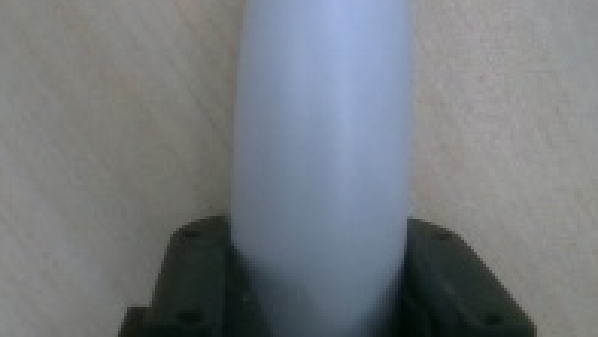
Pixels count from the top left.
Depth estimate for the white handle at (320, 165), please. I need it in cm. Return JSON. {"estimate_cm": 8.1}
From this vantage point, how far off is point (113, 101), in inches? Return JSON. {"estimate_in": 4.2}
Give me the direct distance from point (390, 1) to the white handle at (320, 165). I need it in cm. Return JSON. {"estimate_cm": 2.2}
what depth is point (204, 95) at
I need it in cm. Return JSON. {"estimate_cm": 10.7}
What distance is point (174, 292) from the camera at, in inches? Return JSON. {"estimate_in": 2.9}
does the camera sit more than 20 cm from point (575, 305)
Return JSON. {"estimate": false}
